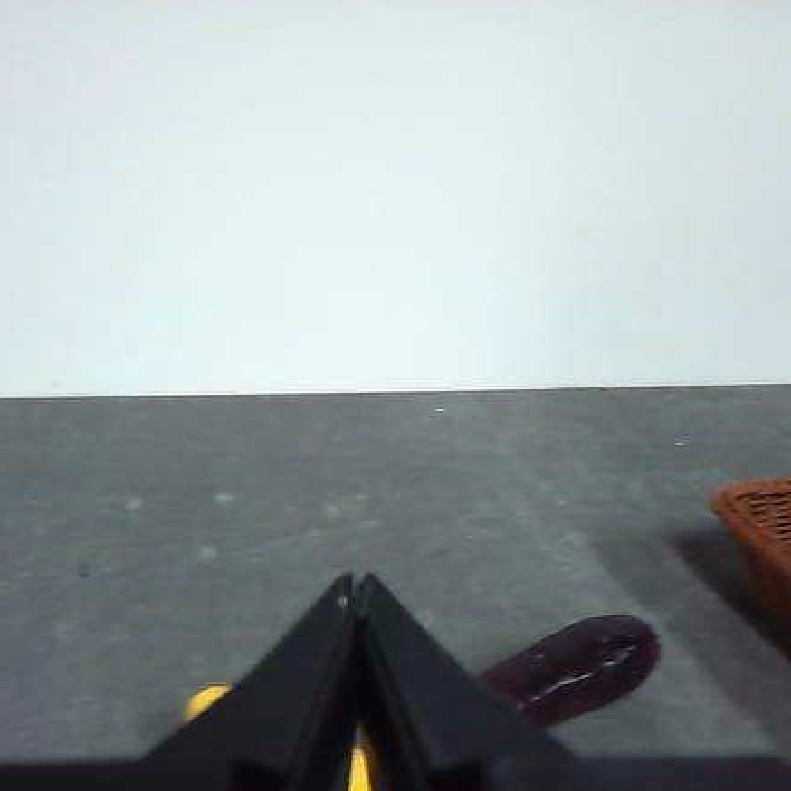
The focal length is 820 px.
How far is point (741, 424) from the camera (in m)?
0.807
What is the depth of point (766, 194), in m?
0.814
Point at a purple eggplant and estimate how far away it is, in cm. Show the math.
Pixel: (581, 668)
Endpoints: (557, 633), (593, 708)
Span in pixels = sqrt((593 - 557)^2 + (708 - 633)^2) = 83 px
True span ≈ 4.1 cm
Distance from the camera = focal length * true span / span in pixels = 820 * 4.1 / 83 = 40.5 cm
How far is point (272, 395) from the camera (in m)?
0.787
